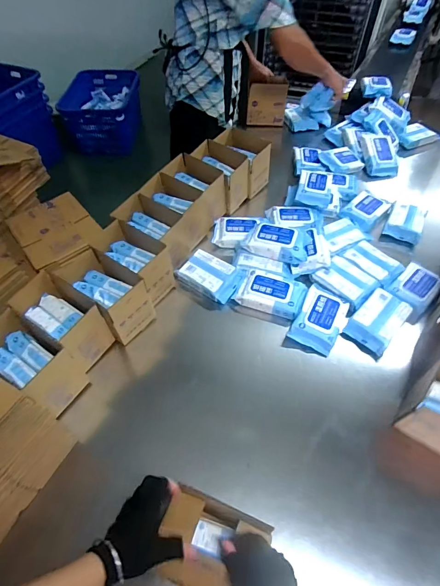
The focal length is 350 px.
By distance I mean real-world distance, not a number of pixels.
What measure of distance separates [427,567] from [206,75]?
149.0 centimetres

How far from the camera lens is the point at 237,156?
1129 mm

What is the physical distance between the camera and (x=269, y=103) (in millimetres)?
1527

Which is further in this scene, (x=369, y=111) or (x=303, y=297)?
(x=369, y=111)

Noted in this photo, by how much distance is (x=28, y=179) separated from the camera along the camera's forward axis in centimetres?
108.2

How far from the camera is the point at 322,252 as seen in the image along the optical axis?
37.52 inches

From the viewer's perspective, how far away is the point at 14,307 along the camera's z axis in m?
0.723

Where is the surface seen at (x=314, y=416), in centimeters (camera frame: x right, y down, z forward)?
(19.2, 25.0, 70.8)

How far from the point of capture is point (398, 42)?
2143 millimetres

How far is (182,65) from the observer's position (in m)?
1.276

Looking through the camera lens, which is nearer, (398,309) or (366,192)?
(398,309)

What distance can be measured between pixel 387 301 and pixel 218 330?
1.407 ft

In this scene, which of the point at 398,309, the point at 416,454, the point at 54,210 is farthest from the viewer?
the point at 54,210

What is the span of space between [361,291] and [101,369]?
0.662 m

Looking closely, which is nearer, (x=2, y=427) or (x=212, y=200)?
(x=2, y=427)

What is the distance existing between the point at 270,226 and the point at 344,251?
22.2cm

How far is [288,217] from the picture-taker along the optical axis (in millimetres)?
1080

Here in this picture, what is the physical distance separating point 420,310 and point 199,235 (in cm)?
62.3

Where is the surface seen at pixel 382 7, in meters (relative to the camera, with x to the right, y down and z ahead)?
(0.983, -1.728, 2.106)

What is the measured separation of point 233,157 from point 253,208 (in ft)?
0.639

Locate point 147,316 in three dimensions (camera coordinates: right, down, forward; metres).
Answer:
(-0.175, 0.056, 0.834)

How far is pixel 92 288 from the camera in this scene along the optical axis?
0.798 metres

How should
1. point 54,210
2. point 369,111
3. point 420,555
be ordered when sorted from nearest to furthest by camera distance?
point 420,555 < point 54,210 < point 369,111
